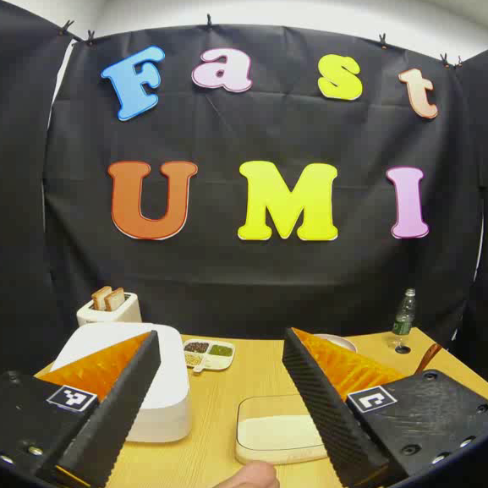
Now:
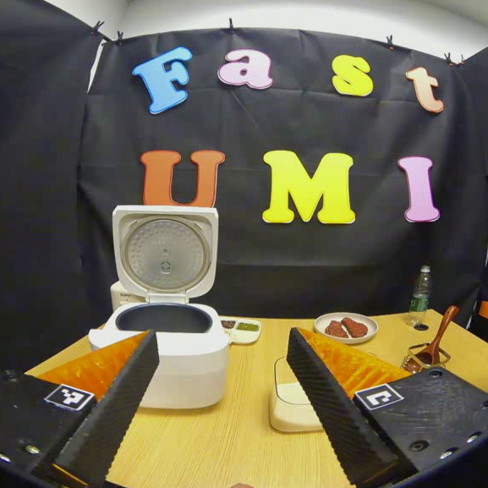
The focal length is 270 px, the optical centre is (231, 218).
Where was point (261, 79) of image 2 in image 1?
[239, 82]
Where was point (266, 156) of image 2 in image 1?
[243, 167]
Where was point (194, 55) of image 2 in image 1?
[167, 55]
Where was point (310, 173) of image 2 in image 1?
[290, 186]
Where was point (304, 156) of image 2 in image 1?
[284, 166]
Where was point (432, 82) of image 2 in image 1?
[427, 85]
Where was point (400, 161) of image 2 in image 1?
[389, 173]
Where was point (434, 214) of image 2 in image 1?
[422, 229]
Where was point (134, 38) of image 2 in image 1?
[105, 37]
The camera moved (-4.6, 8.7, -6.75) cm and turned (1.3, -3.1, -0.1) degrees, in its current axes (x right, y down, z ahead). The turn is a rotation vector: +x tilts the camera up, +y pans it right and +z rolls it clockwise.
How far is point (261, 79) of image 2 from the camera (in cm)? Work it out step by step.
In image 1: (239, 82)
Lens distortion: too large to triangulate
Estimated depth ≈ 99.6 cm
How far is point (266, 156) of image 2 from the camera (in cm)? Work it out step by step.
In image 1: (243, 167)
Lens distortion: too large to triangulate
Estimated depth ≈ 99.2 cm
